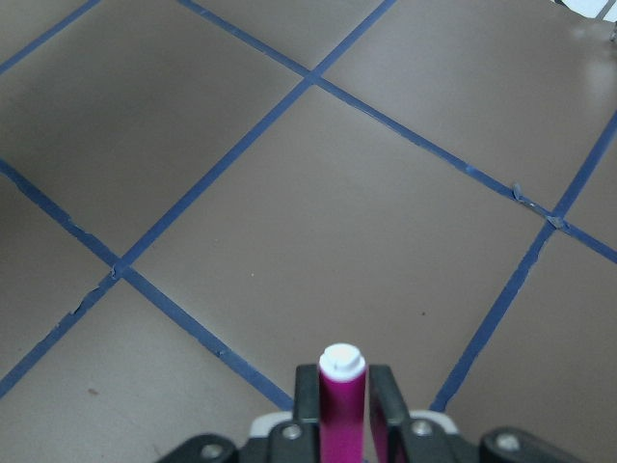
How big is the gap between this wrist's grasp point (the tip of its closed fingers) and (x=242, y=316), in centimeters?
17.7

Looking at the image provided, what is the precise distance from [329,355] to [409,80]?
0.336m

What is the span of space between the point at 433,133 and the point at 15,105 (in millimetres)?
378

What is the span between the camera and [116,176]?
37.4 cm

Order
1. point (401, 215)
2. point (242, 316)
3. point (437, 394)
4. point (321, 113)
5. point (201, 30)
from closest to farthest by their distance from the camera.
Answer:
point (437, 394) < point (242, 316) < point (401, 215) < point (321, 113) < point (201, 30)

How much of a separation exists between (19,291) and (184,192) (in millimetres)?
141

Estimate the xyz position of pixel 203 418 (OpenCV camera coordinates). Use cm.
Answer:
(-7.3, 12.6, 29.6)

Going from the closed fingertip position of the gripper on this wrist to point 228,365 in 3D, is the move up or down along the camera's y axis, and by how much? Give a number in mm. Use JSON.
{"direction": "down", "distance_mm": 35}

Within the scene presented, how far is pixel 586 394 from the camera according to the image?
0.996 ft

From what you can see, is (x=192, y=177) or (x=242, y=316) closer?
(x=242, y=316)

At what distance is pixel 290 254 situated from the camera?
0.346 m

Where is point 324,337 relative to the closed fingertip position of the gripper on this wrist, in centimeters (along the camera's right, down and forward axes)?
(-0.4, 1.8, 15.9)

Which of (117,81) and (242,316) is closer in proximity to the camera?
(242,316)

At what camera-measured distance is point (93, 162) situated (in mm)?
379

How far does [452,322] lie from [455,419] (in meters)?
0.065

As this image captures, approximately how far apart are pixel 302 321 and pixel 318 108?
195 millimetres

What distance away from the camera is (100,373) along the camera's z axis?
30.7cm

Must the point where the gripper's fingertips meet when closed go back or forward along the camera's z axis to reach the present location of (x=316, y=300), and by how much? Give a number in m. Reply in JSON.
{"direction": "forward", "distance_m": 0.171}

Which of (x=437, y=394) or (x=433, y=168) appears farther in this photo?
(x=433, y=168)

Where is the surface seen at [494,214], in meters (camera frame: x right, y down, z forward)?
(0.146, -0.011, 0.361)

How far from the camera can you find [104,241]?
34.9 centimetres

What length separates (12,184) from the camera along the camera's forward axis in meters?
0.370

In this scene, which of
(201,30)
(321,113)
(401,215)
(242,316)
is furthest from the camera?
(201,30)

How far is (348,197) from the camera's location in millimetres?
367

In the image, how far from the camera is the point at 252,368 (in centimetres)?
31.0

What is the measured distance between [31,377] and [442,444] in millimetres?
305

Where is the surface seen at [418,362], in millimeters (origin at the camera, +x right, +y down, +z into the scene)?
(73, 94, 312)
